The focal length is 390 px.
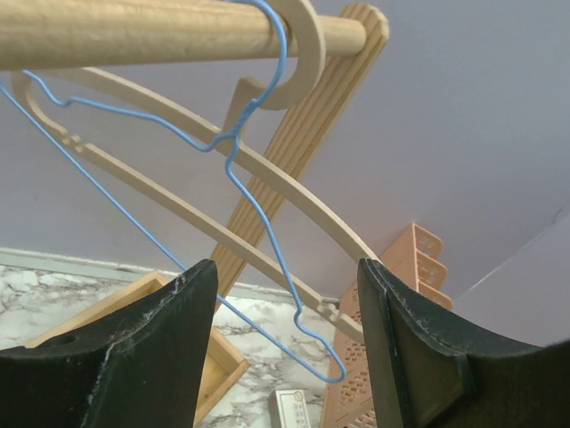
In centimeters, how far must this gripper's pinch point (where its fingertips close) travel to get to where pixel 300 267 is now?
67.0

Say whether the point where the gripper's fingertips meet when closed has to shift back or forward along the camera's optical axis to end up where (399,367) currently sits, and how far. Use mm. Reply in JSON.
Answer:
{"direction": "back", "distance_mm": 63}

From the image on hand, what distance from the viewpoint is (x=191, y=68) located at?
1.587 feet

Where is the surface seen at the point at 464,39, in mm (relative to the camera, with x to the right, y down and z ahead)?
(241, -233, 501)

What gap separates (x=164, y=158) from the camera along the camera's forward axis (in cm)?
57.4

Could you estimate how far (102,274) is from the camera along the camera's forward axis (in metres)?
0.699

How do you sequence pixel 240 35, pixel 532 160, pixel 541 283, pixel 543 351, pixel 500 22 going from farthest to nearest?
pixel 541 283
pixel 532 160
pixel 500 22
pixel 240 35
pixel 543 351

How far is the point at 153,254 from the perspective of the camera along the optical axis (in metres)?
0.724

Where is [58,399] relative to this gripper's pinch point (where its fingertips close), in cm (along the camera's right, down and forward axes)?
(-3.4, 0.5, -9.4)

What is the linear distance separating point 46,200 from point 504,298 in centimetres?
97.5

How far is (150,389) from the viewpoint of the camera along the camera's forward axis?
0.274 ft

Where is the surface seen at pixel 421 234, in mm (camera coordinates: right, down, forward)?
(276, 42, 758)

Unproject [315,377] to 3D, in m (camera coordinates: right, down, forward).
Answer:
(0.061, 0.317, 0.738)

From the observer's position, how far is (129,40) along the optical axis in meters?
0.146

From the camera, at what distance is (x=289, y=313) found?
2.694 feet

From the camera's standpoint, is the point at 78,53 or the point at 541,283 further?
the point at 541,283

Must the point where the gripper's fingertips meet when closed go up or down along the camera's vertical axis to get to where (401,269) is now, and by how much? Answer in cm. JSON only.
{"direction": "down", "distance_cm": 8.1}

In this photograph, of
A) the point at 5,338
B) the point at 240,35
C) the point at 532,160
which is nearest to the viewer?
the point at 240,35

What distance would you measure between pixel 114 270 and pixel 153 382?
0.693 meters

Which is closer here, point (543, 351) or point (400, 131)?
point (543, 351)

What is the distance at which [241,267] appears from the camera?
1.732 feet

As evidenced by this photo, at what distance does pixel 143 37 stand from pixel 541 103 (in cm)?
64.7

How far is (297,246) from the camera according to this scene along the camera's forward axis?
761 millimetres

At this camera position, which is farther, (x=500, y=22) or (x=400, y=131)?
(x=400, y=131)

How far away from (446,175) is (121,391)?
27.33 inches

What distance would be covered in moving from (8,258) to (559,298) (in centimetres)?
105.7
